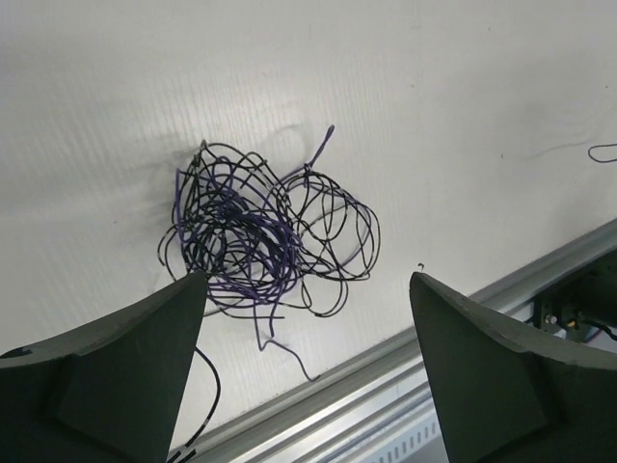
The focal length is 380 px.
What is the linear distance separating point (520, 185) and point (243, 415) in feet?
1.17

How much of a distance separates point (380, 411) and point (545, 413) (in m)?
0.36

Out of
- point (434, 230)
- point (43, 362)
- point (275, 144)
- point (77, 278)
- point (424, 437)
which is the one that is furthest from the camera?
point (424, 437)

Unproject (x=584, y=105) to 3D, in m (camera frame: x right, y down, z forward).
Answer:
(0.308, -0.148, 0.421)

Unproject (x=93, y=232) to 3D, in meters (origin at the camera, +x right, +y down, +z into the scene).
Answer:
(-0.133, -0.003, 0.230)

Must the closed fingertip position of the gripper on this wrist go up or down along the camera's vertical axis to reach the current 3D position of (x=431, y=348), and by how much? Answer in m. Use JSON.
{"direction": "down", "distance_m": 0.019}

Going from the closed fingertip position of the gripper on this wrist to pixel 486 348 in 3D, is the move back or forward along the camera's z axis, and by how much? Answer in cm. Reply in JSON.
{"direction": "back", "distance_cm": 6.4}

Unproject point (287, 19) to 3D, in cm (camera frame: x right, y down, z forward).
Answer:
(-1.5, -14.6, 25.3)

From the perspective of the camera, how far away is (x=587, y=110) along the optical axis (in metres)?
0.42

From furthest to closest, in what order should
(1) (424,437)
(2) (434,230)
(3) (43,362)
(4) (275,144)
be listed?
(1) (424,437)
(2) (434,230)
(4) (275,144)
(3) (43,362)

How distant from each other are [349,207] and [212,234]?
0.377ft

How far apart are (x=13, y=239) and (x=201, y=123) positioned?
127 millimetres

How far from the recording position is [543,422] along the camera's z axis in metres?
0.07

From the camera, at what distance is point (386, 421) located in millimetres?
394

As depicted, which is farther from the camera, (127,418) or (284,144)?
(284,144)

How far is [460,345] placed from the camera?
0.10 meters

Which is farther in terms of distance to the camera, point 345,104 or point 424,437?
point 424,437

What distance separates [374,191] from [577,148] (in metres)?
0.29

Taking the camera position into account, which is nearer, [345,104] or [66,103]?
[66,103]

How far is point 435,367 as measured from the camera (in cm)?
12.1

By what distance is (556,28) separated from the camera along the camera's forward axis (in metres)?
0.37

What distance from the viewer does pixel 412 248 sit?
352 millimetres

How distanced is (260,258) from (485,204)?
24.8 cm

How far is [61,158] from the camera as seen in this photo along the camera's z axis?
0.21 meters

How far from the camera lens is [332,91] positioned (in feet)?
0.92

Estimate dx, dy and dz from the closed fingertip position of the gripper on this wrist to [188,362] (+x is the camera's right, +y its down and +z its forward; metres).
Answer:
(-0.040, 0.025, -0.021)

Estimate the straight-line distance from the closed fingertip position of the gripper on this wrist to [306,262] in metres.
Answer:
0.15
